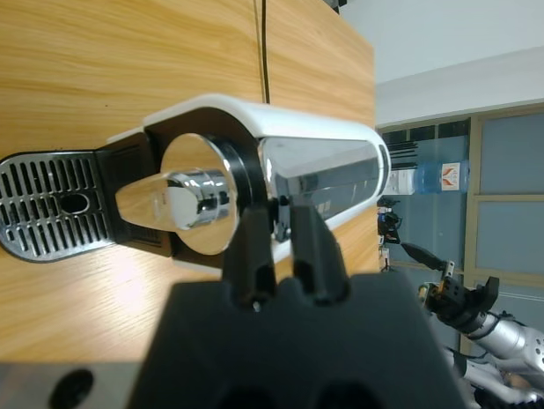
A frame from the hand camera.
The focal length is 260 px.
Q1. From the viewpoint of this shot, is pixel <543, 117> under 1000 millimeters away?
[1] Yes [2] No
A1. 2

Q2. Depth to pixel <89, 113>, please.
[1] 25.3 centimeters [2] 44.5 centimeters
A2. 1

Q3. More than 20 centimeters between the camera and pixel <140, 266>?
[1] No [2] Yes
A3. 2

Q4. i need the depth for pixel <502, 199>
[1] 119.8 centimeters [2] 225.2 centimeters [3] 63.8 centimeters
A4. 2

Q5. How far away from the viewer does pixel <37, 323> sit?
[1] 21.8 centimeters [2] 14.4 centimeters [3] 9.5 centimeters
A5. 1

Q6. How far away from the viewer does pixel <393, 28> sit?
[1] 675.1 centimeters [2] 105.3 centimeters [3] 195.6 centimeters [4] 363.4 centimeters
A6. 3

